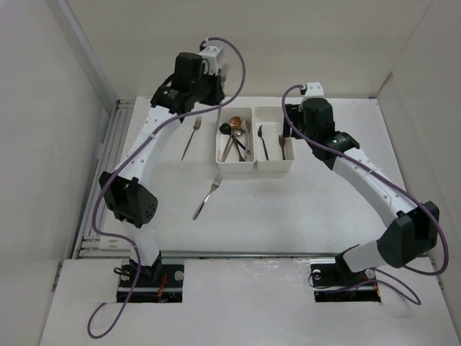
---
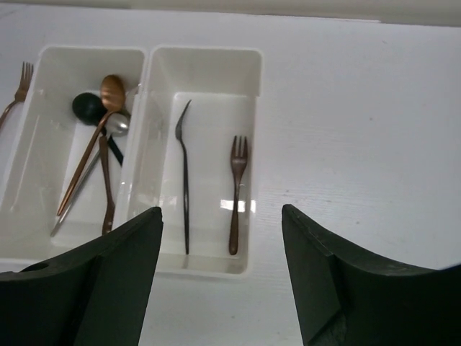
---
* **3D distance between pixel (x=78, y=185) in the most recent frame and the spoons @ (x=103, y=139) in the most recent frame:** 7 centimeters
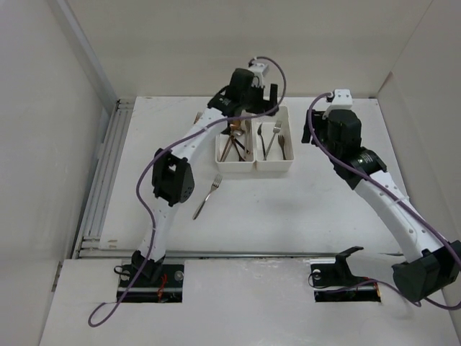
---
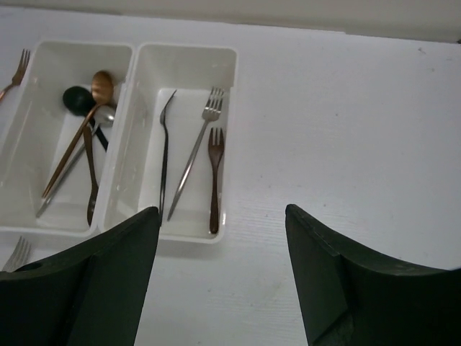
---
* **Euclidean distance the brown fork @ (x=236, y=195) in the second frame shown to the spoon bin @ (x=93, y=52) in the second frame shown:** 26 centimeters
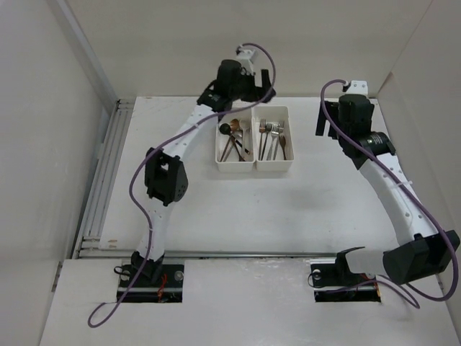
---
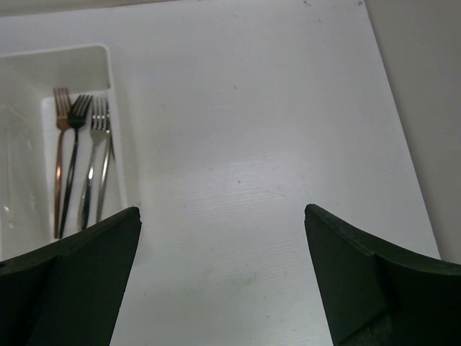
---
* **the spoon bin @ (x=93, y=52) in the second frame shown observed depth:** 36 centimeters
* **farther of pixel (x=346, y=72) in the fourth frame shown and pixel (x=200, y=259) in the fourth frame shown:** pixel (x=346, y=72) in the fourth frame shown
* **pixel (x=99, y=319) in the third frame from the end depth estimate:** 8 centimeters
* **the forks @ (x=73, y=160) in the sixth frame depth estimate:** 41 centimeters
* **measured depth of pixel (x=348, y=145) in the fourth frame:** 45 centimeters
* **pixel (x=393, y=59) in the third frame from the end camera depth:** 50 centimeters
